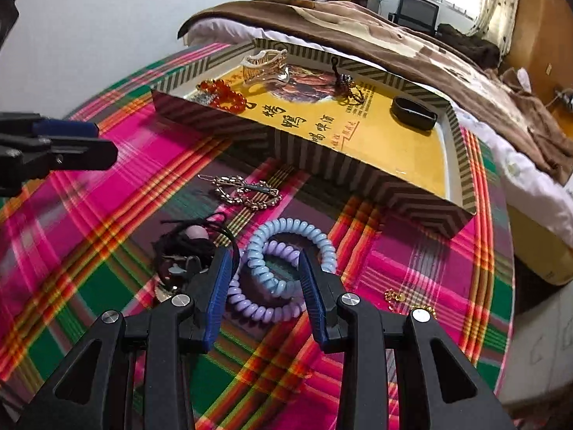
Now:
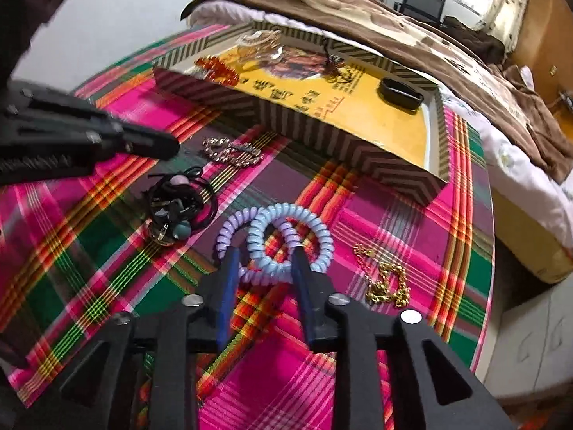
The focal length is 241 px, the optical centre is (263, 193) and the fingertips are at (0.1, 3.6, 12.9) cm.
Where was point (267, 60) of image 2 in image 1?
[274, 82]
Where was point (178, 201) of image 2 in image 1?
[196, 259]
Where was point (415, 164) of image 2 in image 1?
[440, 196]
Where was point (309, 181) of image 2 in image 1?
[333, 222]
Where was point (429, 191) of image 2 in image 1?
[455, 223]
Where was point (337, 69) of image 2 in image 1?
[349, 90]
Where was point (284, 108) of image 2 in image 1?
[298, 137]
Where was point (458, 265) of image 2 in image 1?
[482, 295]
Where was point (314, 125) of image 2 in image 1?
[332, 156]
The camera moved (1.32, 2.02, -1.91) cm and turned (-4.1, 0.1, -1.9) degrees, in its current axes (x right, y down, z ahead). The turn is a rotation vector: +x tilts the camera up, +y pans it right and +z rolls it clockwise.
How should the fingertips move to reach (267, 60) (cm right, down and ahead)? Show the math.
Same point in image 1: (274, 82)
Lens distortion: too large to triangulate
Estimated depth ≈ 28.4 cm
Right of the camera ≈ 0.6 cm
Down from the camera ≈ -17.6 cm
From the fingertips = (right, down, depth) − fingertips = (0.6, -17.6, 28.4) − (0.1, 3.6, 12.9) = (0.5, -21.2, 15.5) cm
Between the fingers? no
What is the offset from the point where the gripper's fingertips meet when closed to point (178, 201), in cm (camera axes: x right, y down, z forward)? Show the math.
Same point in image 1: (196, 259)
Lens distortion: small
With the camera's turn undone = (196, 259) rotated by (4.1, -0.1, 1.9) degrees = (195, 239)
Disparity in y = 239 − 201 = 38 px
Pixels from centre = 239 − 193 = 46 px
Depth = (focal length × move down − pixels from centre × move ahead) / disparity = (241 × 2.02 − 46 × (-1.91)) / 38 = (486.82 − (-87.86)) / 38 = 574.68 / 38 = 15.1 cm
Right of the camera ≈ -5.5 cm
Down from the camera ≈ 0.5 cm
From the fingertips = (right, down, depth) − fingertips = (-5.5, 0.5, 15.1) − (0.1, 3.6, 12.9) = (-5.6, -3.1, 2.2) cm
Between the fingers? no
